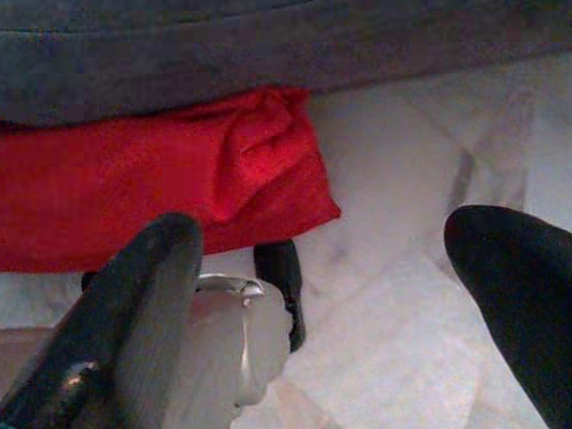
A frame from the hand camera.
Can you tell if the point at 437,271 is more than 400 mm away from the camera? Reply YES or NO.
YES

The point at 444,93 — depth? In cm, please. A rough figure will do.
62

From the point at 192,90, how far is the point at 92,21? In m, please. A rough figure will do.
0.09

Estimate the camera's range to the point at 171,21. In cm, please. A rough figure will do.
25

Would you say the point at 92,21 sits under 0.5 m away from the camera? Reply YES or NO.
YES

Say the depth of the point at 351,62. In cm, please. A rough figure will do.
31

